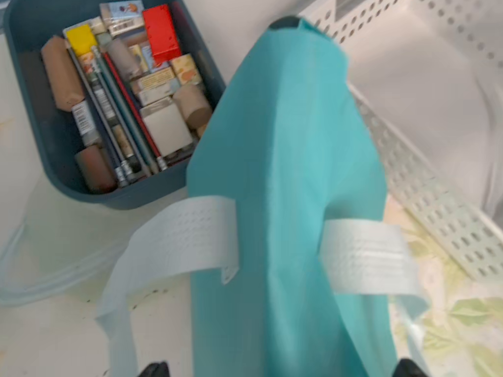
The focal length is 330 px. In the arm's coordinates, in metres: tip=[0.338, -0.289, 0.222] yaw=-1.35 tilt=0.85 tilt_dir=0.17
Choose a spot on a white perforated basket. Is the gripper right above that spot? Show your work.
White perforated basket: at (482, 241)
Going straight down, the gripper lands at: (280, 366)
Error right in the picture ≈ 0.172 m
Error up in the picture ≈ 0.066 m
Picture right, in the arm's axes = (cos(yaw), sin(yaw)) = (cos(-1.35), sin(-1.35)) = (0.219, -0.976)
Picture up, in the arm's axes = (-sin(yaw), cos(yaw)) = (0.976, 0.219)
Move = error right × picture right + error up × picture up = 0.172 × (0.219, -0.976) + 0.066 × (0.976, 0.219) = (0.102, -0.153) m
Goal = tip + move = (0.338, -0.289) + (0.102, -0.153) = (0.440, -0.442) m
Distance to move = √(0.102² + (-0.153)²) = 0.184 m
Lined up (within 0.02 m)? 0.184 ≥ 0.02, so no
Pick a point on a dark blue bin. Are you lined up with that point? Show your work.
Dark blue bin: at (33, 16)
Going straight down, the gripper lands at: (280, 366)
Error right in the picture ≈ -0.248 m
Error up in the picture ≈ 0.287 m
Picture right, in the arm's axes = (cos(yaw), sin(yaw)) = (cos(-1.35), sin(-1.35)) = (0.219, -0.976)
Picture up, in the arm's axes = (-sin(yaw), cos(yaw)) = (0.976, 0.219)
Move = error right × picture right + error up × picture up = -0.248 × (0.219, -0.976) + 0.287 × (0.976, 0.219) = (0.226, 0.305) m
Goal = tip + move = (0.338, -0.289) + (0.226, 0.305) = (0.564, 0.016) m
Distance to move = √(0.226² + 0.305²) = 0.380 m
Lined up (within 0.02 m)? 0.380 ≥ 0.02, so no
